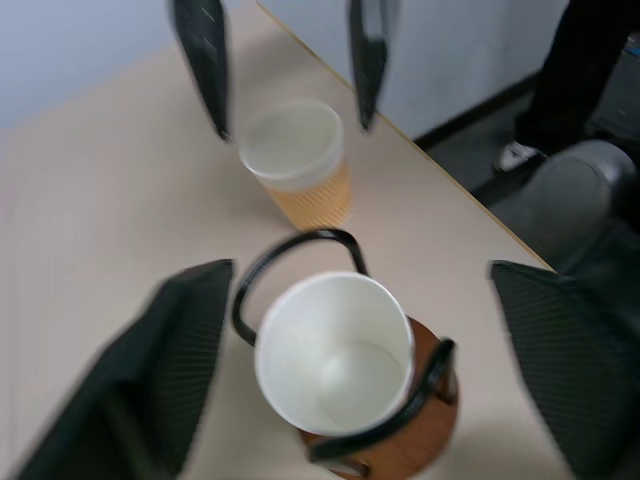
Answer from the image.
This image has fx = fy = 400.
[request] Camera-to-spot at pixel (425, 327) range? Report lengths in m. A rough figure will do. Number only.
[reply] 0.25
[request] between the spot at pixel (307, 333) and the spot at pixel (14, 282) which is further from camera
[reply] spot at pixel (14, 282)
[request] For the spot at pixel (406, 143) and the spot at pixel (328, 196), whose distance to the camera is larger?
[reply] spot at pixel (406, 143)
[request] please estimate depth for the spot at pixel (525, 140)
Report lengths in m. A rough figure will do. Number only.
[reply] 1.03
[request] What is the distance between the camera and the spot at pixel (533, 159)? Report lengths in m. A rough figure will do. Number only.
[reply] 1.03
[request] Kindly provide the distance between the spot at pixel (14, 282) and the spot at pixel (328, 196). Report lengths in m. A rough figure will do. Number only.
[reply] 0.33
